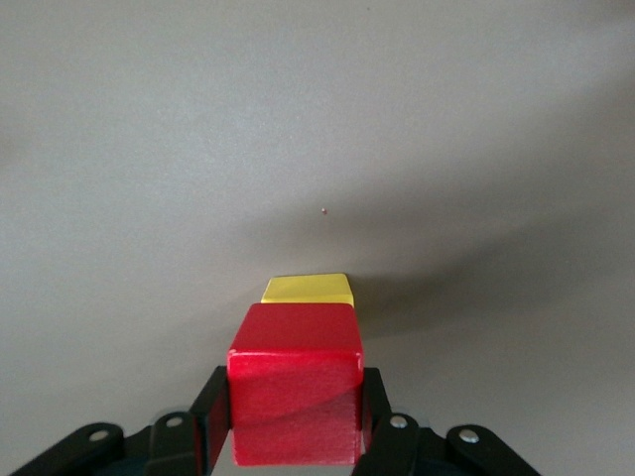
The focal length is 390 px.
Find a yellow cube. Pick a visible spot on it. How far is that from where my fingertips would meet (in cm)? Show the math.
Where the fingertips would meet: at (296, 387), depth ≈ 16.4 cm
Yellow cube: at (307, 288), depth ≈ 22.6 cm
Forward = object depth - fingertip depth = 22.6 - 16.4 = 6.2 cm
Right of the fingertips ≈ 0.2 cm
Down from the fingertips ≈ -3.5 cm
Straight-line distance = √(forward² + right² + down²) = √(6.2² + 0.2² + (-3.5)²) = 7.1 cm
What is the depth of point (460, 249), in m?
0.25
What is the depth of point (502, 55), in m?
0.23
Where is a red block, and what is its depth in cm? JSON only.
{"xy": [295, 381], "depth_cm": 14.4}
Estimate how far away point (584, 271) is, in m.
0.26
